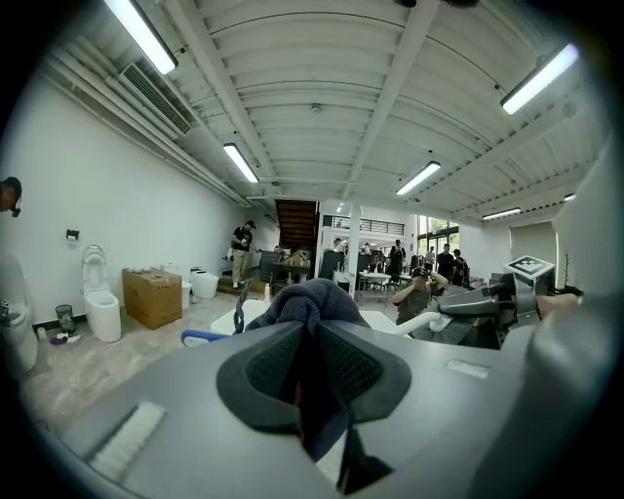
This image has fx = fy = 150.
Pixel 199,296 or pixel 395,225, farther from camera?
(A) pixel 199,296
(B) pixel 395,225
(B) pixel 395,225
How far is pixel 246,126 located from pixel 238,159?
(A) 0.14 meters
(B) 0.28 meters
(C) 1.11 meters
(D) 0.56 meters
(D) 0.56 meters
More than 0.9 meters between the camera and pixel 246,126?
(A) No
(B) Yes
(B) Yes
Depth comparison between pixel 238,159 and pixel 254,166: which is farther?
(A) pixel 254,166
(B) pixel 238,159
(A) pixel 254,166
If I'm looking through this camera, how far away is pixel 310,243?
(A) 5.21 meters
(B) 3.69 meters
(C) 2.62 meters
(A) 5.21 meters
